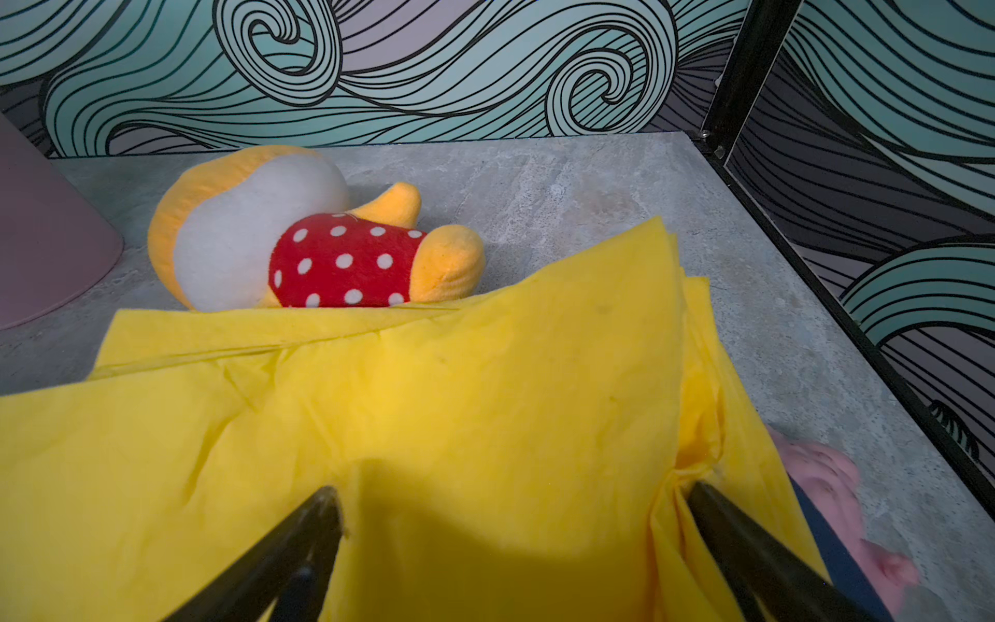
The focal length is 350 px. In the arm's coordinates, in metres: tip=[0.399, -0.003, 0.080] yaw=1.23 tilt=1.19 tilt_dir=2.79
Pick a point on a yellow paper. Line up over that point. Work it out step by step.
Yellow paper: pixel (485, 377)
Spot straight below the gripper: (507, 506)
Offset right in the image ≈ -0.007 m
Offset up in the image ≈ 0.032 m
Image right, in the arm's axes = (cos(yaw), sin(yaw)) = (cos(1.23), sin(1.23)) = (0.334, 0.942)
Image up, in the arm's axes = (-sin(yaw), cos(yaw)) = (-0.942, 0.334)
Move = offset right × image right + offset up × image up = -0.007 × (0.334, 0.942) + 0.032 × (-0.942, 0.334) = (-0.032, 0.004) m
New position = tip + move = (0.399, -0.003) + (-0.032, 0.004) = (0.367, 0.001) m
Distance to move = √((-0.032)² + 0.004²) = 0.032 m
Lined up already (within 0.02 m)? 0.032 ≥ 0.02, so no
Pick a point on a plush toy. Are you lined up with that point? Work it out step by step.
Plush toy: pixel (301, 237)
Spot straight below the gripper: (507, 506)
Offset right in the image ≈ -0.108 m
Offset up in the image ≈ 0.123 m
Image right, in the arm's axes = (cos(yaw), sin(yaw)) = (cos(1.23), sin(1.23)) = (0.334, 0.942)
Image up, in the arm's axes = (-sin(yaw), cos(yaw)) = (-0.942, 0.334)
Move = offset right × image right + offset up × image up = -0.108 × (0.334, 0.942) + 0.123 × (-0.942, 0.334) = (-0.152, -0.061) m
New position = tip + move = (0.399, -0.003) + (-0.152, -0.061) = (0.247, -0.064) m
Distance to move = √((-0.152)² + (-0.061)²) = 0.164 m
Lined up (within 0.02 m)? 0.164 ≥ 0.02, so no
